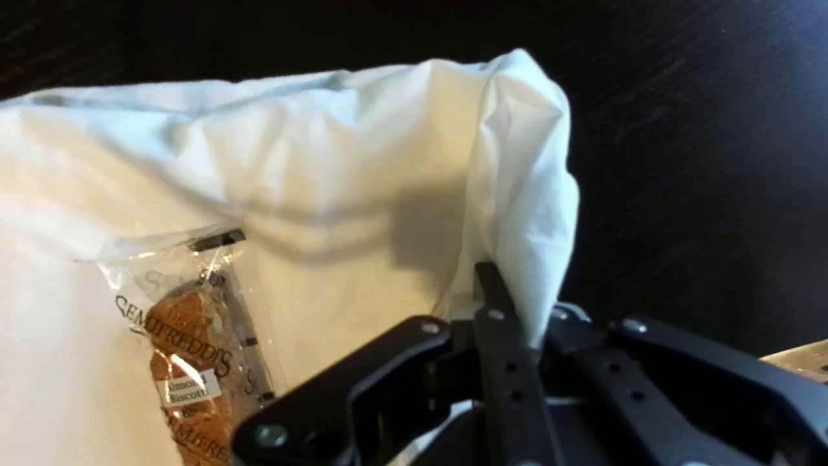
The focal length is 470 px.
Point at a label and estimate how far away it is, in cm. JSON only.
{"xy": [182, 390], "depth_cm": 16.3}
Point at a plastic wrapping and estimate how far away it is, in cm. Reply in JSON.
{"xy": [179, 290], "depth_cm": 16.8}
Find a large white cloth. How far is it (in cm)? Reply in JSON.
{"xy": [386, 173], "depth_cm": 16.9}
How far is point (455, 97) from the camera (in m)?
0.161
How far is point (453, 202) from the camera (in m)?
0.175
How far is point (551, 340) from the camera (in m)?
0.117
